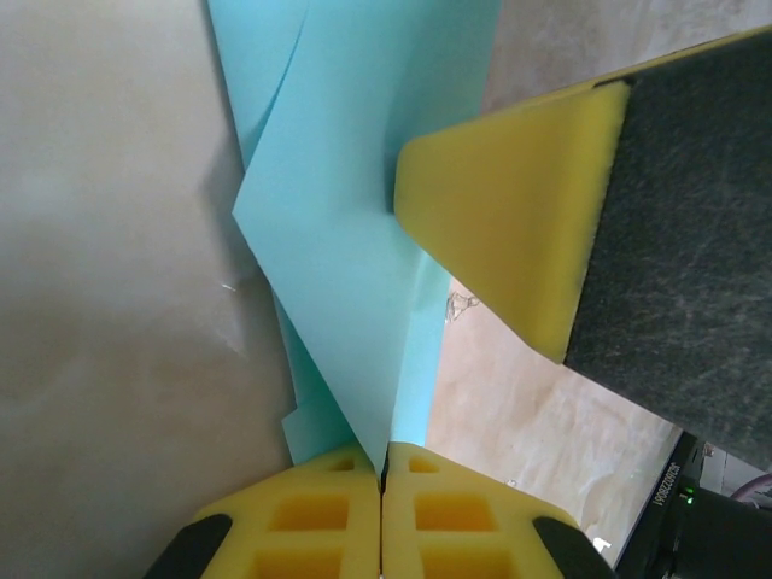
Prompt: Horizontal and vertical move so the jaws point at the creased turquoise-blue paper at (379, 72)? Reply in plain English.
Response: For the TCP to aim directly at the creased turquoise-blue paper at (379, 72), the required in-plane correction is 0.001 m to the left and 0.070 m up.

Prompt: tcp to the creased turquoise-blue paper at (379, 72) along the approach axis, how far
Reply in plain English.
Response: Projected onto the approach axis, the distance from the fingertips to the creased turquoise-blue paper at (379, 72) comes to 0.018 m.

